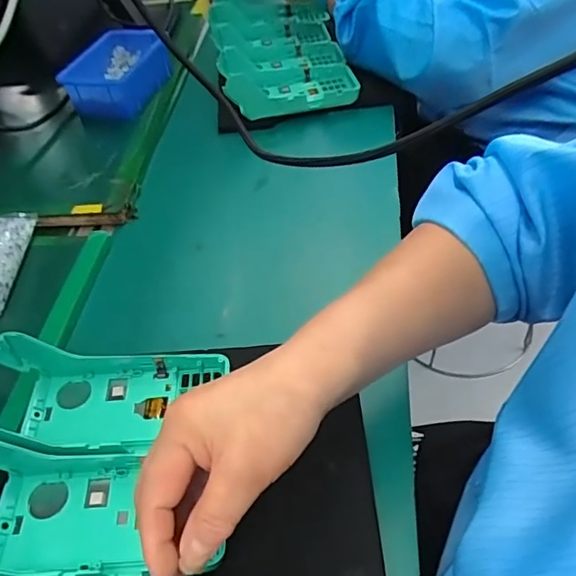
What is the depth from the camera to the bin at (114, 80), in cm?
69.1
